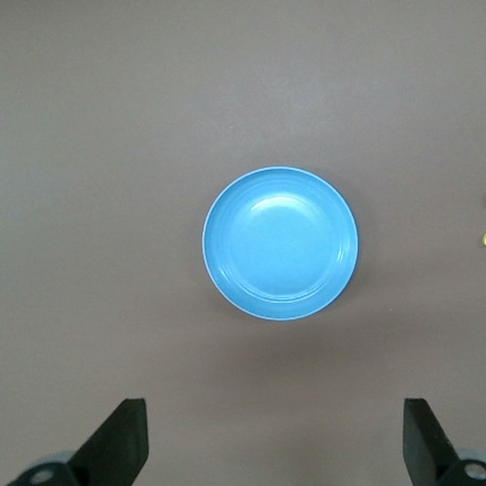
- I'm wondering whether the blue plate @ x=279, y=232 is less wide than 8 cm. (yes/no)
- no
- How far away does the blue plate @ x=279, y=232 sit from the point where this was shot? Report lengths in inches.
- 22 in
